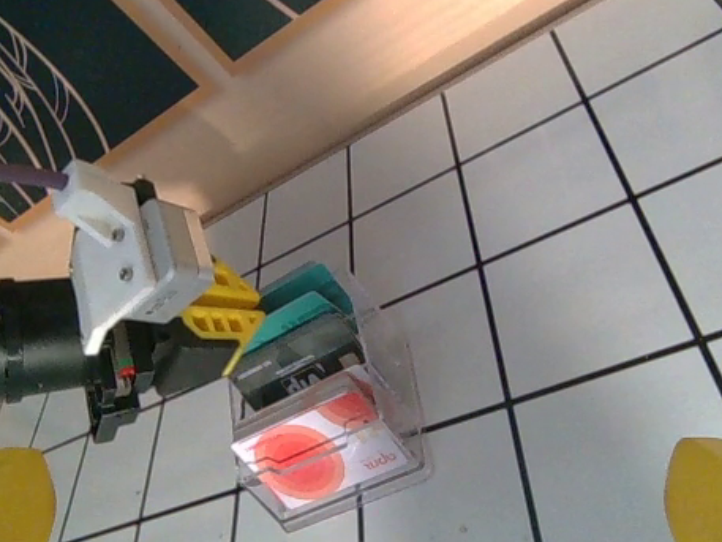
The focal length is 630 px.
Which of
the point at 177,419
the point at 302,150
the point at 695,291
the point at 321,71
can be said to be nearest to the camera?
the point at 695,291

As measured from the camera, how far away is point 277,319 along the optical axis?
38.9cm

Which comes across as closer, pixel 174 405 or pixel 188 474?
pixel 188 474

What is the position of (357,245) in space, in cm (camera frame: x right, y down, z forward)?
(-0.3, -2.0, 49.3)

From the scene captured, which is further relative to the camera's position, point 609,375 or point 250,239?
point 250,239

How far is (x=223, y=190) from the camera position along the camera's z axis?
2.181 feet

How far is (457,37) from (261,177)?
0.799ft

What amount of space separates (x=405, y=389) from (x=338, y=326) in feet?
0.17

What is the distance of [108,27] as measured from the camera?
1.729ft

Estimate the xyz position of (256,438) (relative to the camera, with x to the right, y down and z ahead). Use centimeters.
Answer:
(-6.0, 9.5, 35.8)

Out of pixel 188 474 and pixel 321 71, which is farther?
pixel 321 71

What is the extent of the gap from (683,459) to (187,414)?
46.2cm

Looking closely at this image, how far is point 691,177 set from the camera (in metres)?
0.35

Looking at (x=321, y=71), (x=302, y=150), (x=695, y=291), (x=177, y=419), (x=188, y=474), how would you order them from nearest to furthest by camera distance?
(x=695, y=291), (x=188, y=474), (x=177, y=419), (x=321, y=71), (x=302, y=150)

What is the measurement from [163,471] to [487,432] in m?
0.27

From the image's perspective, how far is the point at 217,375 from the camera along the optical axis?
0.35 m

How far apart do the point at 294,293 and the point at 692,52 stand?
298 mm

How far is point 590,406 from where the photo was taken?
0.32 metres

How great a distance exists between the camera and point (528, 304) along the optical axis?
373 mm

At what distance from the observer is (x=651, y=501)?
28.0cm

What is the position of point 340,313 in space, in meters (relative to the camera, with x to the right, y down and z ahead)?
(-0.013, 0.025, 0.375)

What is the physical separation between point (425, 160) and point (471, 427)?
231 mm

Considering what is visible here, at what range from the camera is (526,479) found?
1.041 feet
